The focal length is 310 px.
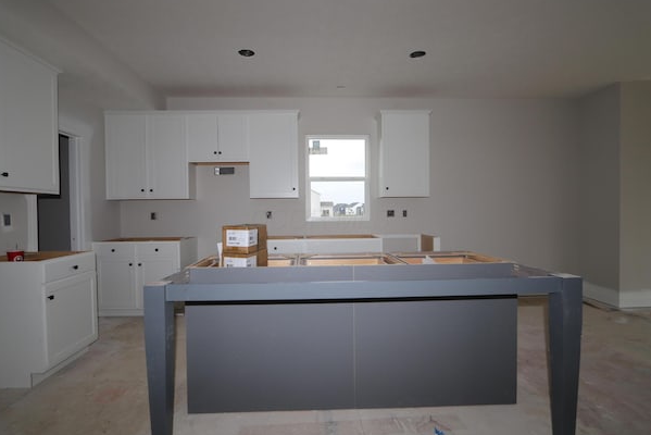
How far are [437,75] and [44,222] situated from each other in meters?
4.69

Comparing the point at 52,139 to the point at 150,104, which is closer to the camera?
the point at 52,139

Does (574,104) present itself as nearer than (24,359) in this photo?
No

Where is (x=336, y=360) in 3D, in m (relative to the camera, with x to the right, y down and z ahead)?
(0.06, 0.83, 1.81)

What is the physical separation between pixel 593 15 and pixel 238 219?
13.2 ft

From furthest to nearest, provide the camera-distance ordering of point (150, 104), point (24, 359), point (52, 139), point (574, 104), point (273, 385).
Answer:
point (574, 104) > point (150, 104) > point (52, 139) > point (24, 359) > point (273, 385)

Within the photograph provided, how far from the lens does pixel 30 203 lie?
2687mm

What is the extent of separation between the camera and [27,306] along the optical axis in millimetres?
2107

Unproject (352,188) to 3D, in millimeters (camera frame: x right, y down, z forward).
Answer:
(374, -401, 4372)

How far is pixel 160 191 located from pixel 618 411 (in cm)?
443

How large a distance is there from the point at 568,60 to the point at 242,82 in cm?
347

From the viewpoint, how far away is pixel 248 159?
12.5ft

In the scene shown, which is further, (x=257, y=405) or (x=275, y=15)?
(x=275, y=15)

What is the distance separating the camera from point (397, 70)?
3.42m

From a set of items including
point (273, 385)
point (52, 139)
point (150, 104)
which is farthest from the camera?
point (150, 104)

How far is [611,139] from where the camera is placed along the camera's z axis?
3.98 meters

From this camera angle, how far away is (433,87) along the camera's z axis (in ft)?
12.9

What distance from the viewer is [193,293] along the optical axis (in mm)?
1356

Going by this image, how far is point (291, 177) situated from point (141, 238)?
6.70 ft

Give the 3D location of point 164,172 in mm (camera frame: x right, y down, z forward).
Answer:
(-1942, -543, 3738)

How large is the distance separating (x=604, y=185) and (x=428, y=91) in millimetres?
2545

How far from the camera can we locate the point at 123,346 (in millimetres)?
2817

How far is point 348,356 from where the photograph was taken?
5.94ft
